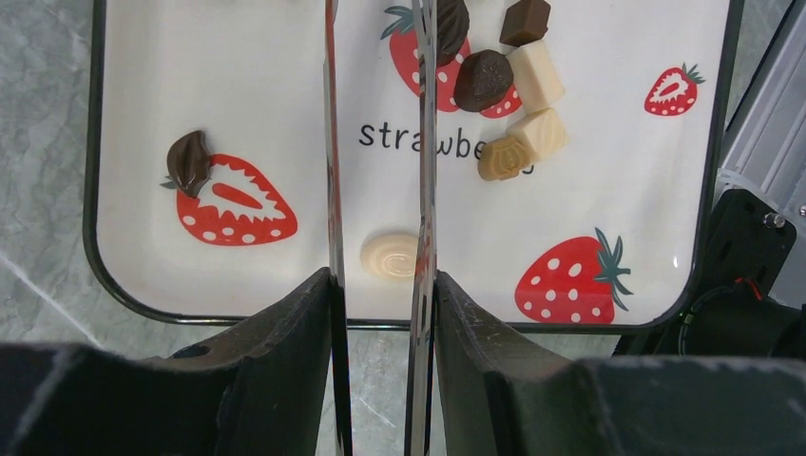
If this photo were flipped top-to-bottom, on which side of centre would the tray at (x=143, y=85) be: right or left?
Left
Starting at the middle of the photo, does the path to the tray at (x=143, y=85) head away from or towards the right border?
Away from
